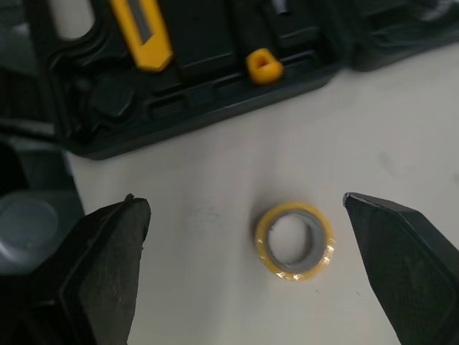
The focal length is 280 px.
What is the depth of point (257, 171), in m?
0.190
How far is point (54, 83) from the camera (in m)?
0.170
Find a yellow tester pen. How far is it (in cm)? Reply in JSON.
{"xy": [139, 17], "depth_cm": 18.2}
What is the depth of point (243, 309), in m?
0.174
